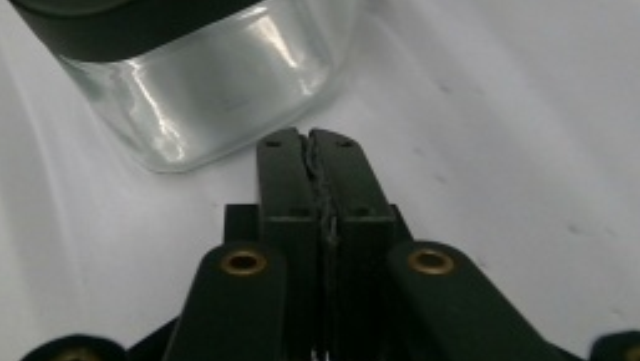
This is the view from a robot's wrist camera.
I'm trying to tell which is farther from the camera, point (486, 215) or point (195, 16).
Of the two, point (486, 215) and point (195, 16), the farther is point (486, 215).
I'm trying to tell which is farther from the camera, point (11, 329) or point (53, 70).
Of the two, point (11, 329) and point (53, 70), the farther is point (53, 70).
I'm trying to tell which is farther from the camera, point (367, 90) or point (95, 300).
Of the two, point (367, 90) and point (95, 300), the farther is point (367, 90).
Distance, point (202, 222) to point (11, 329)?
Measured point to point, point (202, 222) and point (11, 329) are 0.060 meters apart.
